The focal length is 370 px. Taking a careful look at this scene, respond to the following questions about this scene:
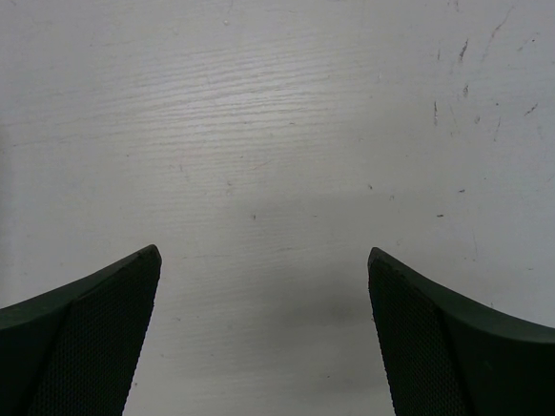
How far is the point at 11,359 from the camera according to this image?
67 mm

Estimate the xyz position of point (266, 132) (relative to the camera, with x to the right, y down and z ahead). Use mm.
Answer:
(-7, -51, 254)

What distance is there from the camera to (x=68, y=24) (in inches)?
9.97

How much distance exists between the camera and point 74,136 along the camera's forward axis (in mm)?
258

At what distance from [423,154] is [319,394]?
18.4 cm

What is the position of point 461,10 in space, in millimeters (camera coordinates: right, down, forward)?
(120, -129, 244)

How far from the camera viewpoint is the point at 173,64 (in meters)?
0.25

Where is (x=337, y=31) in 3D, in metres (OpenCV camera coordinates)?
(0.039, -0.116, 0.248)

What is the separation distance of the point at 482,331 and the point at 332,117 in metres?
0.20

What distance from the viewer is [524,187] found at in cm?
25.0

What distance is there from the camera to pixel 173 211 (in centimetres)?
25.9

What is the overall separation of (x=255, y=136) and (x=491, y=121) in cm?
15.9

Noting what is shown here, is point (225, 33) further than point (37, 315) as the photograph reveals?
Yes

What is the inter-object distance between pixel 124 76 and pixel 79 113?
0.04 meters

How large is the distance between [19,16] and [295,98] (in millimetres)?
195

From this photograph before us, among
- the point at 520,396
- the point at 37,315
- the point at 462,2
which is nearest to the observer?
the point at 520,396

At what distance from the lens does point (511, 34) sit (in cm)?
24.4

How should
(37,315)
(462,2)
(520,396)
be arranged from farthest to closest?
(462,2) > (37,315) > (520,396)

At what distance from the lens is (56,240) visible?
0.26 meters

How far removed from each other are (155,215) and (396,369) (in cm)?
19.7

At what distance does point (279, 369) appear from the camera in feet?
0.87

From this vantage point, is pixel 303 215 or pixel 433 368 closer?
pixel 433 368
